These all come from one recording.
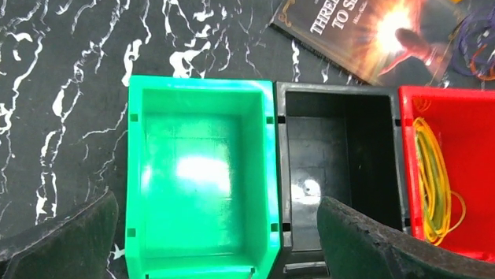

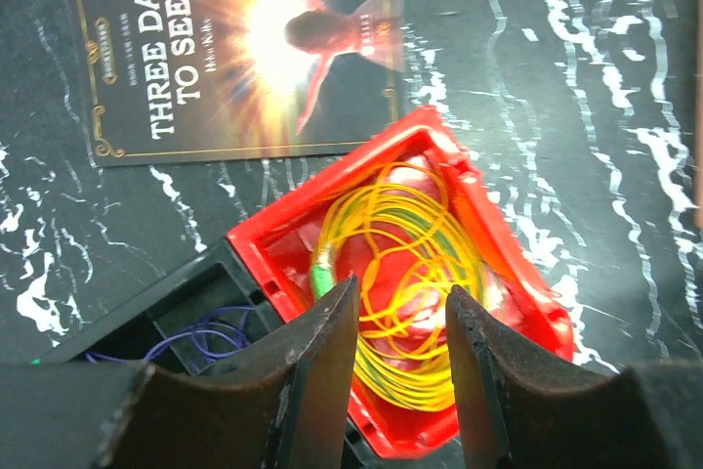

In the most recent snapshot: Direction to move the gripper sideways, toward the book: left.
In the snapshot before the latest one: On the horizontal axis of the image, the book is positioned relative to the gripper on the right.
